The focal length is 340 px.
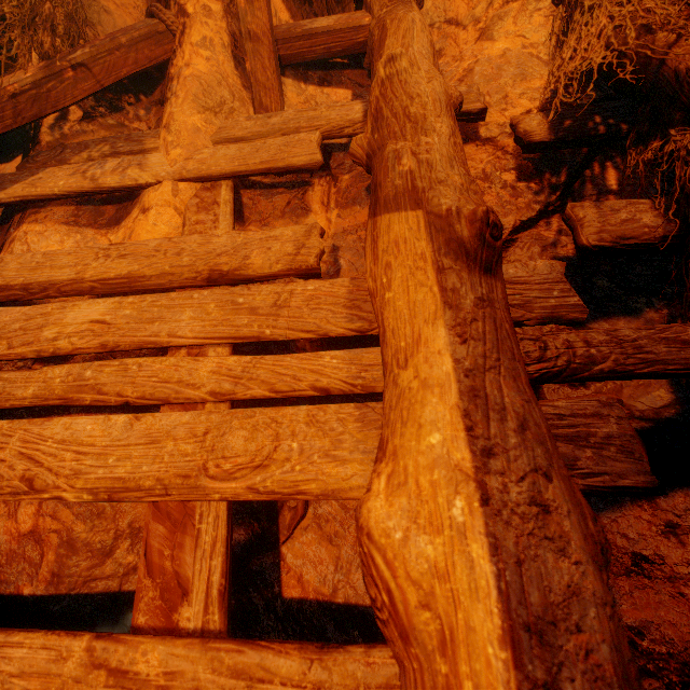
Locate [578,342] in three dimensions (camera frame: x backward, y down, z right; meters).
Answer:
(-1.02, -0.01, 0.69)

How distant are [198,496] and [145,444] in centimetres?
24

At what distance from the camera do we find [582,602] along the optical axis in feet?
1.65

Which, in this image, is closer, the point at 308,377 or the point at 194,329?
the point at 308,377

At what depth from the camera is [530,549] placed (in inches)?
21.2

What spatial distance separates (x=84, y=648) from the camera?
0.76 m

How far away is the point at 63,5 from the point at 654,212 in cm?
335

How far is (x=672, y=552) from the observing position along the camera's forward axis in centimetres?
97

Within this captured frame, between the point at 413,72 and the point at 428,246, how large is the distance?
936mm

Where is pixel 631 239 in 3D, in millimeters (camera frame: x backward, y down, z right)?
(-1222, -372, 1014)

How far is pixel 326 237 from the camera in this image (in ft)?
5.89

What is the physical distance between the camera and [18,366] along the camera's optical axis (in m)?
1.63

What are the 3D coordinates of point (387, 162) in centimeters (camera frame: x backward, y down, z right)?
(-113, -60, 14)

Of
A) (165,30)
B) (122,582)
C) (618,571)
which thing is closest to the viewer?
(618,571)

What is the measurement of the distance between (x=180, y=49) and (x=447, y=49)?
1689 mm

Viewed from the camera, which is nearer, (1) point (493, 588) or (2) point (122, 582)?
(1) point (493, 588)

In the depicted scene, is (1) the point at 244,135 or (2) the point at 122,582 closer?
(2) the point at 122,582

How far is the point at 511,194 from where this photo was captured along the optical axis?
1.67 metres

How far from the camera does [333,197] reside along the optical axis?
74.7 inches

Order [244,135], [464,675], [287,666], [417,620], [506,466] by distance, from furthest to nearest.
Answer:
[244,135]
[287,666]
[506,466]
[417,620]
[464,675]

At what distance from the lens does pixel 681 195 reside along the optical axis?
1.29 metres

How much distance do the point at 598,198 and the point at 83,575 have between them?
2678 millimetres

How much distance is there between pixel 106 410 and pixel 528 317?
1.68 meters
